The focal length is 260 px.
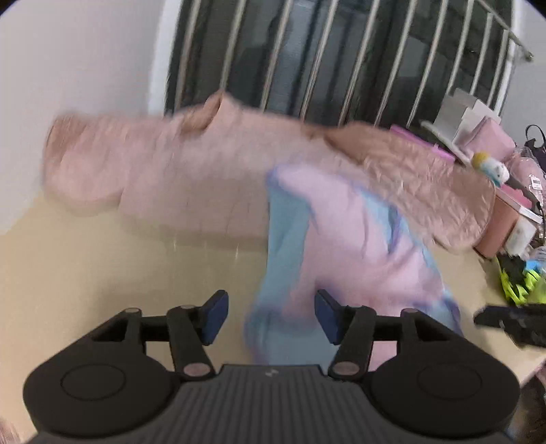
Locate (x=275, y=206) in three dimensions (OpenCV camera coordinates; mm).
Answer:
(6, -37, 373)

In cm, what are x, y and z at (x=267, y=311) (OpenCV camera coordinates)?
(-0.4, 7.5, 23.4)

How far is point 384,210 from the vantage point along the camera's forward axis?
0.45 meters

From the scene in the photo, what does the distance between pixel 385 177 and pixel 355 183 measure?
0.12m

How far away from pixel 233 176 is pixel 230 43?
479 millimetres

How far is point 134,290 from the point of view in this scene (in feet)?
0.71

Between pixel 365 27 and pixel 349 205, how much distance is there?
0.64 metres

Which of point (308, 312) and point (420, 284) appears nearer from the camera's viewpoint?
point (308, 312)

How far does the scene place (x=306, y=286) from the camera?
269 mm

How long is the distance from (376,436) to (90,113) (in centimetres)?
63.1

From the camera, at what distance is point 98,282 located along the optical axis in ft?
0.69

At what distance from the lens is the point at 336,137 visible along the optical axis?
2.289 ft

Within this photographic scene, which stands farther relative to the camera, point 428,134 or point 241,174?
point 428,134

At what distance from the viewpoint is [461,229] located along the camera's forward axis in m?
0.46

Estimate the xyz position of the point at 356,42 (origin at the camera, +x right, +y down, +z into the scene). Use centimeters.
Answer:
(28.9, -64.9, 66.1)

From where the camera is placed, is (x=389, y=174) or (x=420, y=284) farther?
(x=389, y=174)

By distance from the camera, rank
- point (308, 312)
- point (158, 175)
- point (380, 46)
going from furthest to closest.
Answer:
point (380, 46)
point (158, 175)
point (308, 312)

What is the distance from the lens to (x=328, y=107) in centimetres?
78.0

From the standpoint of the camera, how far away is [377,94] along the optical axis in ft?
2.47

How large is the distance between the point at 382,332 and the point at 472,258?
503 millimetres

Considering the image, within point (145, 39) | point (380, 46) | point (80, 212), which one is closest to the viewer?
point (80, 212)

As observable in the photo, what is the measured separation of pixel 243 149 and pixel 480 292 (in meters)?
0.57

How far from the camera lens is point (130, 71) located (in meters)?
0.53
